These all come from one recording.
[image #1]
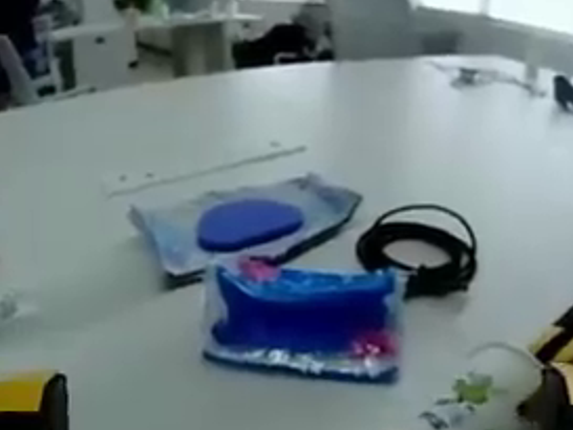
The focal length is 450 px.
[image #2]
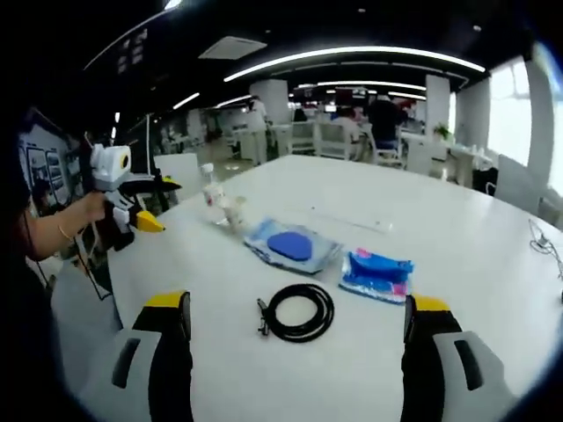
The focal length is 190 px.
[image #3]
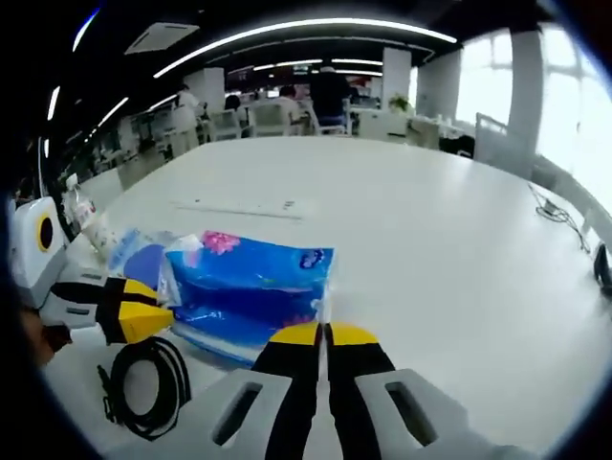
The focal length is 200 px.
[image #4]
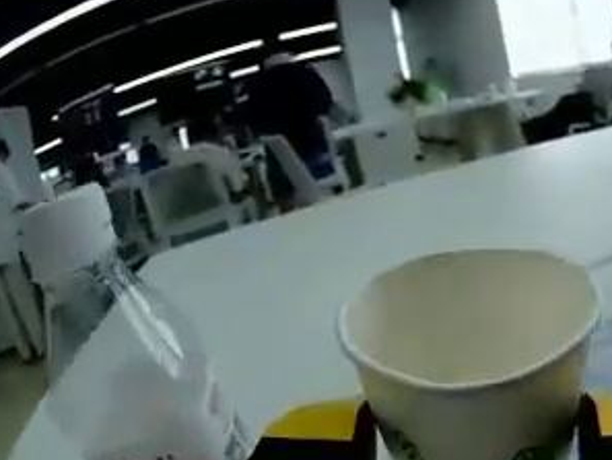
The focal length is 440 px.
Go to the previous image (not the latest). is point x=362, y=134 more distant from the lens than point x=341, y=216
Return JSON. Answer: {"result": true}
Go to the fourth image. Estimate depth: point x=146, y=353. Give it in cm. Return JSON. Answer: {"result_cm": 11.8}
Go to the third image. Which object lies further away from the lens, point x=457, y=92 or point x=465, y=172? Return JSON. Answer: {"result": "point x=457, y=92"}
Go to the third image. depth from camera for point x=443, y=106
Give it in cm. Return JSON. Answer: {"result_cm": 317.3}
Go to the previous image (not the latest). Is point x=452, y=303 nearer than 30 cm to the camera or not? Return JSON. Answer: {"result": true}
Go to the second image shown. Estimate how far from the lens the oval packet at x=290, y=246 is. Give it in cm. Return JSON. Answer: {"result_cm": 40.0}
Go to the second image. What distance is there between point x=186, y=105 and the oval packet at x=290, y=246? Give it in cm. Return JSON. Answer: {"result_cm": 595.5}
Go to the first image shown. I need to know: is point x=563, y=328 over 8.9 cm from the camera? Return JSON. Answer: {"result": true}
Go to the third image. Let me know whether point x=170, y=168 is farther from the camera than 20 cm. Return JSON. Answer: {"result": true}
